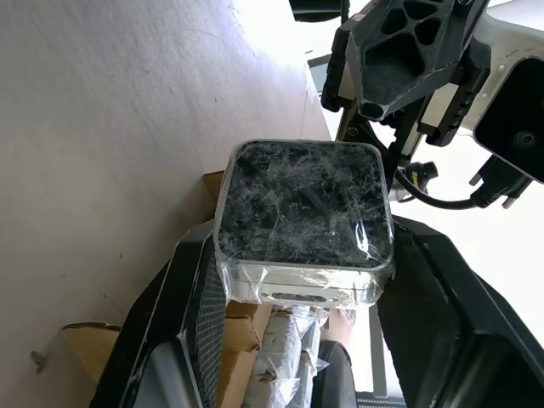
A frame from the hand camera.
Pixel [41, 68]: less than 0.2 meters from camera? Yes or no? Yes.
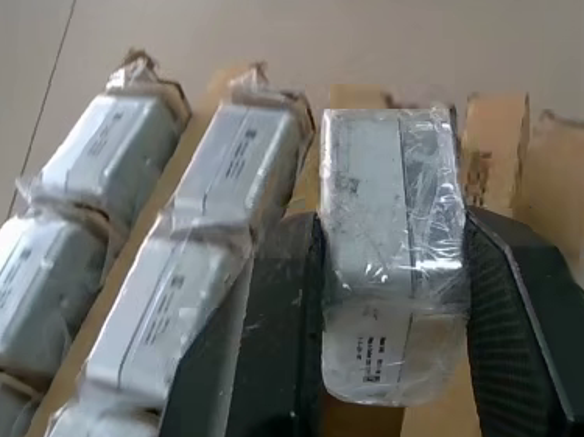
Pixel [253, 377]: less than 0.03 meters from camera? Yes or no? No.
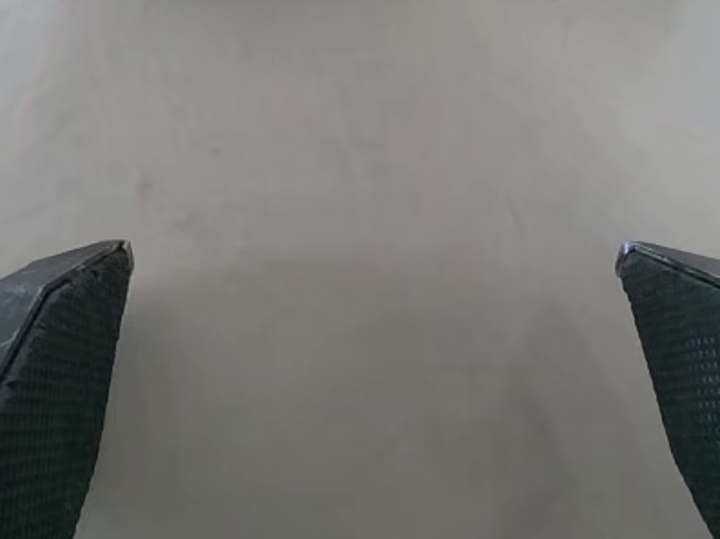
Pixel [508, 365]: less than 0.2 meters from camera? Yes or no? Yes.
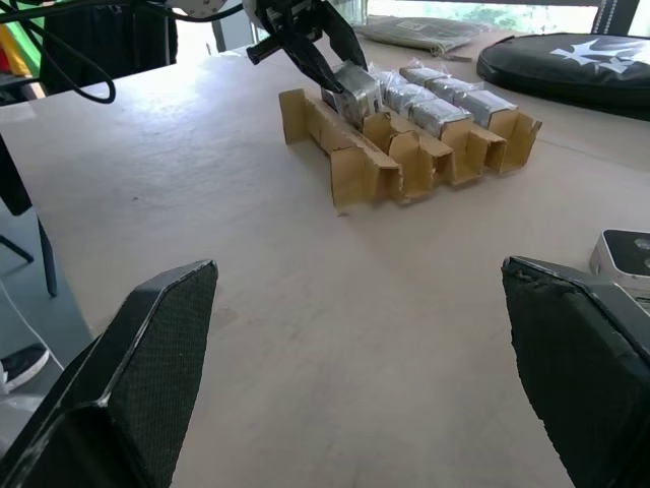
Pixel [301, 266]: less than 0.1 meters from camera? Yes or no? No.
